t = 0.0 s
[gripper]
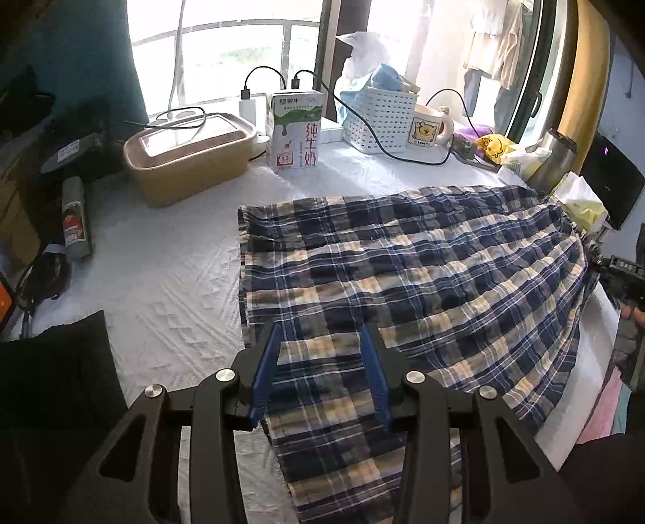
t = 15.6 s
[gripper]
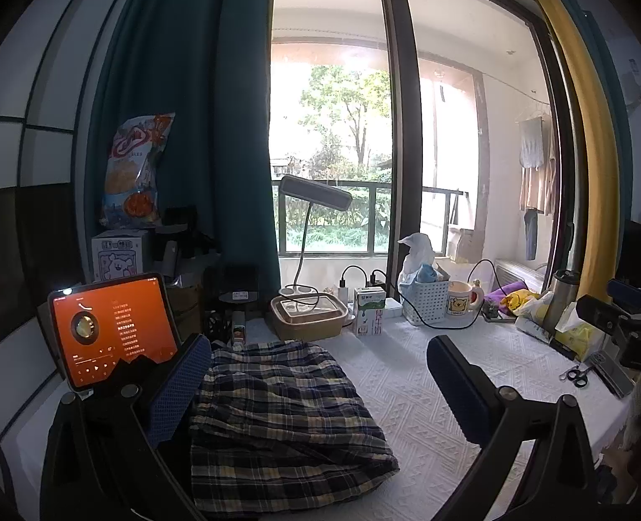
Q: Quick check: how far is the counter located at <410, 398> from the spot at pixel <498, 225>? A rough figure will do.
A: My estimate is 231 centimeters.
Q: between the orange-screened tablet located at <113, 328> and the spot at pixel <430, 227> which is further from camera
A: The spot at pixel <430, 227>, it's more distant.
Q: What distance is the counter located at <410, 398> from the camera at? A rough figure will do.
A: That's 36 centimeters.
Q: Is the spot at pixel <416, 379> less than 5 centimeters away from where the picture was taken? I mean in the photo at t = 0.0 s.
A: Nope
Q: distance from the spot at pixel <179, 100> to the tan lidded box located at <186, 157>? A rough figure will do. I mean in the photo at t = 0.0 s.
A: Looks like 179 centimeters.
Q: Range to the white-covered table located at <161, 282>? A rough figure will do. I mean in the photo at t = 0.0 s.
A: Depth: 18 centimeters.
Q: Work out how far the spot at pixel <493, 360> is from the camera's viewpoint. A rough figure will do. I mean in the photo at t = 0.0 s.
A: Estimated at 15 centimeters.
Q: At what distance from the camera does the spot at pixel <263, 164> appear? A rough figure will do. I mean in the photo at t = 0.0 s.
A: Around 32 centimeters.
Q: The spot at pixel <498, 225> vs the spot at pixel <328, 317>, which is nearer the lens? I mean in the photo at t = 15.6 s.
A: Should be the spot at pixel <328, 317>.
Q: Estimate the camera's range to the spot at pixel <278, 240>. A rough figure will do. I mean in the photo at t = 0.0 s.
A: Looks like 21 centimeters.
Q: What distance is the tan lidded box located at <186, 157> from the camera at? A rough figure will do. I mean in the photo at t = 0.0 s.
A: 21 centimeters from the camera.
